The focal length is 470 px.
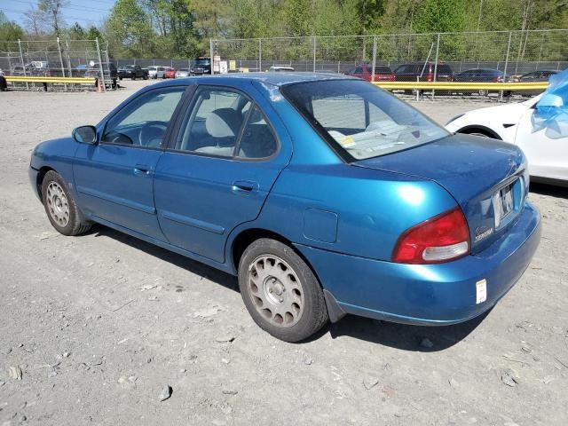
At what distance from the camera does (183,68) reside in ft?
176

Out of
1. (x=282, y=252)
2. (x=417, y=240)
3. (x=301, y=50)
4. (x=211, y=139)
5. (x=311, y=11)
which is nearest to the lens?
(x=417, y=240)

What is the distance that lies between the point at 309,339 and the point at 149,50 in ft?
261

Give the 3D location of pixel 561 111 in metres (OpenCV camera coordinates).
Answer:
(3.27, -1.20, 5.57)

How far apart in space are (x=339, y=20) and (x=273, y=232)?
45.5 meters

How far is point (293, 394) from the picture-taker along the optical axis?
261 cm

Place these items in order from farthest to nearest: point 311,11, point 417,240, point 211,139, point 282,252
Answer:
point 311,11, point 211,139, point 282,252, point 417,240

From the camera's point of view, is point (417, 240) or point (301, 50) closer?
point (417, 240)

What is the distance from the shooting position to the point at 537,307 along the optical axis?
11.2 feet

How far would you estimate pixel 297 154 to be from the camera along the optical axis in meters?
2.77

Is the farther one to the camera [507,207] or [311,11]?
[311,11]

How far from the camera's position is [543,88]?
1750 cm

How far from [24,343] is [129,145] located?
1.67 metres

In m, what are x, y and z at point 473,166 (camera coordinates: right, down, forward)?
(1.07, -0.26, 2.67)

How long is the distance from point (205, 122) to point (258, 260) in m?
1.13

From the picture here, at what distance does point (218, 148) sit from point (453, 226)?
5.47 feet

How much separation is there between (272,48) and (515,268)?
24.5 meters

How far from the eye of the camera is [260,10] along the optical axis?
189 ft

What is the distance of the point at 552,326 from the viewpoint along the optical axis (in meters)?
3.18

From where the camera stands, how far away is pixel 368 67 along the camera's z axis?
907 inches

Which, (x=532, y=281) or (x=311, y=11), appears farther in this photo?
(x=311, y=11)

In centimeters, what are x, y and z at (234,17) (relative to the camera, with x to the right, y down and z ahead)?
(-577, -2291, 5522)

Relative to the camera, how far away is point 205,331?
322 cm
